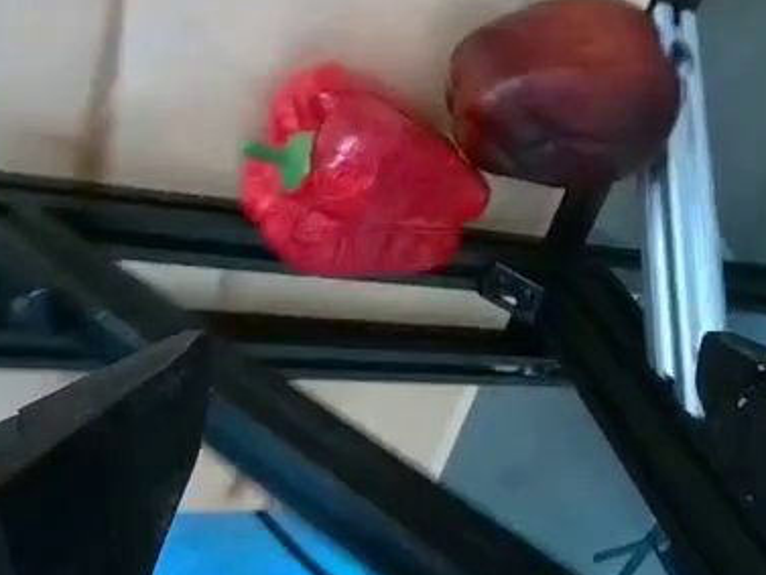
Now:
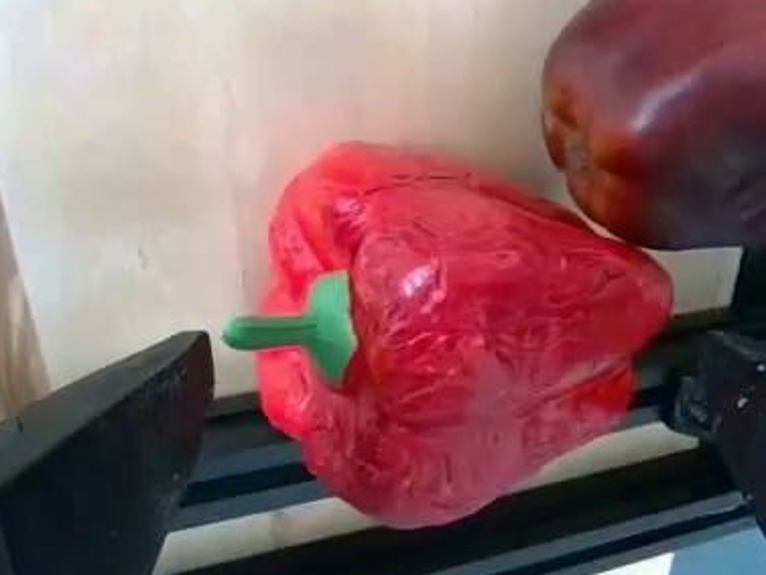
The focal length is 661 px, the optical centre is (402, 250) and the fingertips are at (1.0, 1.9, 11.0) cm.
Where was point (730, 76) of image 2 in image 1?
[536, 85]
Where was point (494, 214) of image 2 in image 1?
[398, 121]
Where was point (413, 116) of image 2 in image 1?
[377, 58]
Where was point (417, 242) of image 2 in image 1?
[355, 123]
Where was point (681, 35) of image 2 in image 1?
[523, 57]
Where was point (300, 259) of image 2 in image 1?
[288, 121]
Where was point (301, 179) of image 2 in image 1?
[302, 75]
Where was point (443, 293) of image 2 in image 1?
[361, 151]
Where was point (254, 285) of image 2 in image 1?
[256, 130]
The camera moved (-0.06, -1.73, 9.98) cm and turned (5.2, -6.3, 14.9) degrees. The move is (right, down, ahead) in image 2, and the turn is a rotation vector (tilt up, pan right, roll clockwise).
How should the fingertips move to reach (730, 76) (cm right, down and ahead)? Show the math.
In image 1: (536, 85)
Lens distortion: small
Without the rotation = (536, 85) rotated by (-5.2, 6.3, -14.9) degrees = (569, 105)
Parallax in x = 569 - 730 = -161 px
Pixels from centre = 569 - 402 = 167 px
Depth = (focal length * move right - pixels from centre * move ahead) / parallax = (661 * (-0.06) - 167 * 9.98) / (-161) = (-39.66 - 1666.66) / (-161) = -1706.32 / (-161) = 10.6 cm
Right of the camera = (x - centre x) * depth / focal length = (730 - 402) * 10.6 / 661 = 5.3 cm
Down from the camera = (y - centre y) * depth / focal length = (76 - 250) * 10.6 / 661 = -2.8 cm
From the fingertips = (right, down, depth) - fingertips = (5.3, -2.8, 10.6) - (1.0, 1.9, 11.0) = (4.3, -4.7, -0.4) cm
Between the fingers? no
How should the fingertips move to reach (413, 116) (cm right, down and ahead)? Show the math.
In image 1: (377, 58)
Lens distortion: small
Without the rotation = (377, 58) rotated by (-5.2, 6.3, -14.9) degrees = (409, 124)
Parallax in y = 124 - 116 = 8 px, too small to triangulate
Estimated depth ~ 14.7 cm
Right of the camera = (x - centre x) * depth / focal length = (413 - 402) * 14.7 / 661 = 0.2 cm
Down from the camera = (y - centre y) * depth / focal length = (116 - 250) * 14.7 / 661 = -3.0 cm
From the fingertips = (right, down, depth) - fingertips = (0.2, -3.0, 14.7) - (1.0, 1.9, 11.0) = (-0.8, -4.9, 3.7) cm
Between the fingers? no
